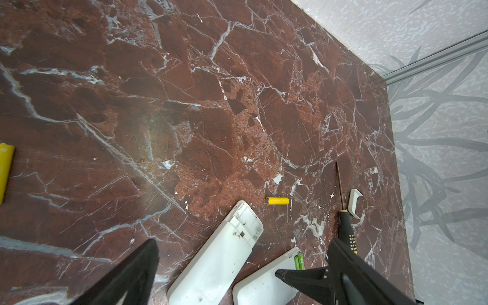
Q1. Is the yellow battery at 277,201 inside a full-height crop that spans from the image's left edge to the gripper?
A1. No

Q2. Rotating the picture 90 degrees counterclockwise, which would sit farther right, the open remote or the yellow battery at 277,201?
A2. The open remote

